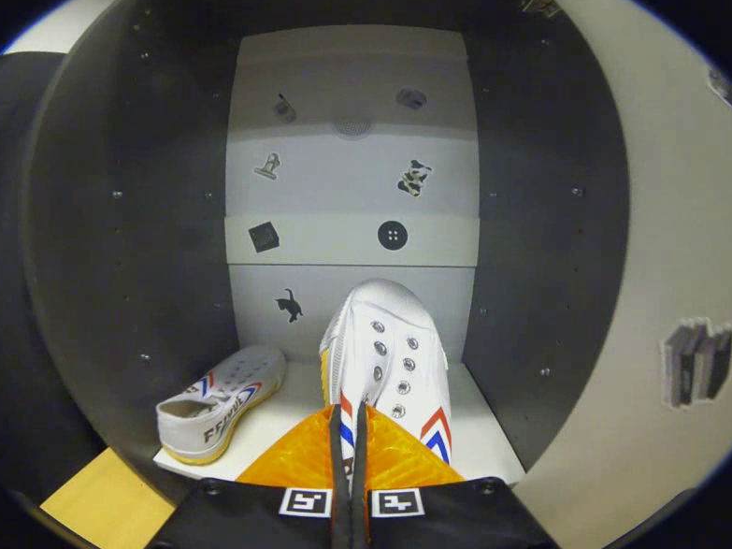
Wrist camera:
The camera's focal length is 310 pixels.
The point at x=560, y=170 and the point at x=437, y=83: which is further from the camera?
The point at x=437, y=83.
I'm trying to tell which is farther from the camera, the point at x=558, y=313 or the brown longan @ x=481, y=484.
I don't see the brown longan anywhere in the frame.
Where in the image can you see the bottom shelf?
x=487, y=450
Range to the point at x=293, y=382, in m? A rough figure will do.
~0.38 m.
